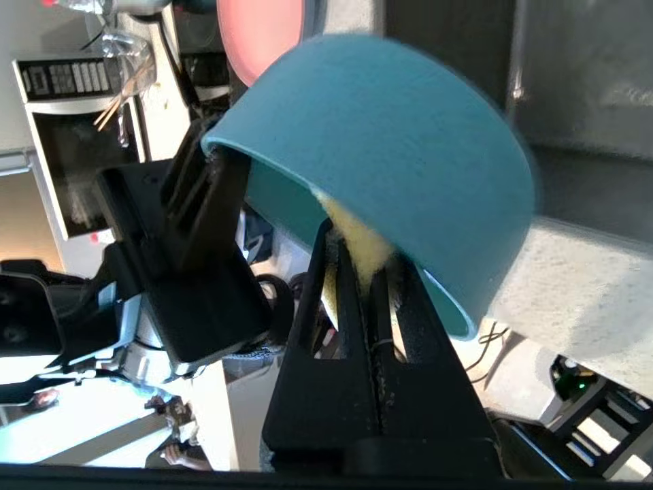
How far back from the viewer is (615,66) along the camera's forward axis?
1.511 ft

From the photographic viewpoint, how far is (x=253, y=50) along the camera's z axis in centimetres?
58.7

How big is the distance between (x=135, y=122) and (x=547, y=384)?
132.2 cm

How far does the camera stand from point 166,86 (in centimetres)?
100.9

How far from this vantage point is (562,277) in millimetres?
340

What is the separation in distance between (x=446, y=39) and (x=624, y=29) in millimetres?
173

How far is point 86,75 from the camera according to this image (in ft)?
3.831

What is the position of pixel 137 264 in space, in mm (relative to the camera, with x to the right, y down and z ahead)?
(-89, 9, 204)

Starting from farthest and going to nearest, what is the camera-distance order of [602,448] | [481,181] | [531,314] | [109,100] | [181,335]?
[109,100]
[602,448]
[531,314]
[181,335]
[481,181]

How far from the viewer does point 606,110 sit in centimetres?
47.8

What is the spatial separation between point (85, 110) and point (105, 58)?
0.150 metres

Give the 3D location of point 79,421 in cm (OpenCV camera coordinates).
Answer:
(-239.2, 171.1, 415.2)

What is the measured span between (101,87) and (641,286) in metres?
1.302

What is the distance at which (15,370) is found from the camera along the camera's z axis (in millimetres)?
184

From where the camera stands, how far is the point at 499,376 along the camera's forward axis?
124.0 cm

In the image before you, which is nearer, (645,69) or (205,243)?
(205,243)

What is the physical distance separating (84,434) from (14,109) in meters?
3.740

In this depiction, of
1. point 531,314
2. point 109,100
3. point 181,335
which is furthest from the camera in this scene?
point 109,100

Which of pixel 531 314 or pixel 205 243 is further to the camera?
pixel 531 314

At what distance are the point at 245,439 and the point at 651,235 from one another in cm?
177.5

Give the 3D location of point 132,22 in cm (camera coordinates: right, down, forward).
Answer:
(-46.7, -53.6, 104.6)

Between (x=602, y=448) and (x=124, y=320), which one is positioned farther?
(x=602, y=448)

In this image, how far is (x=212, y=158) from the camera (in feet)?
0.542
